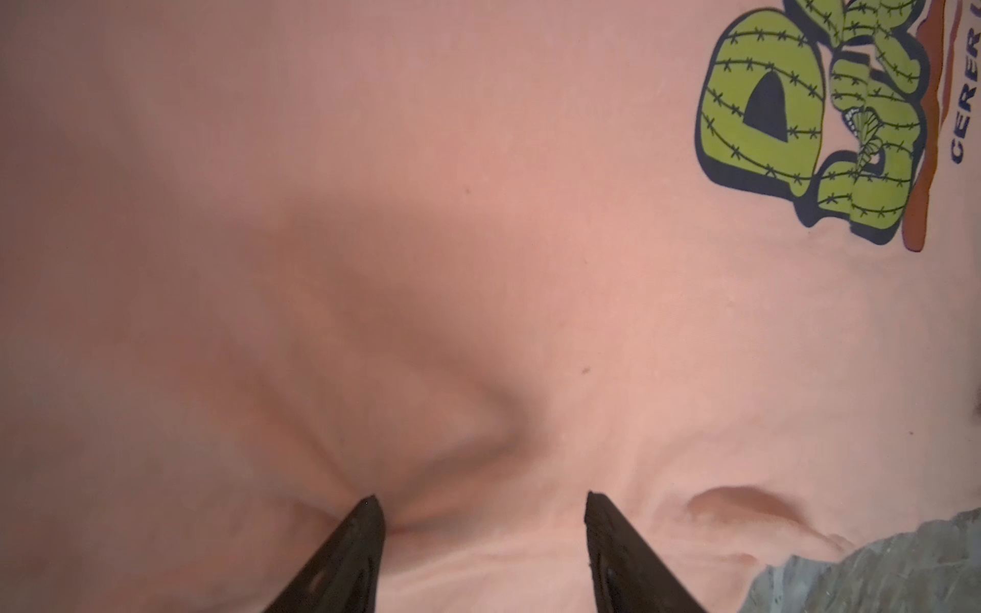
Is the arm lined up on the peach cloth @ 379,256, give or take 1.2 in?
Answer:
no
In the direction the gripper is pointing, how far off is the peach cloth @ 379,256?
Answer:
1.1 in
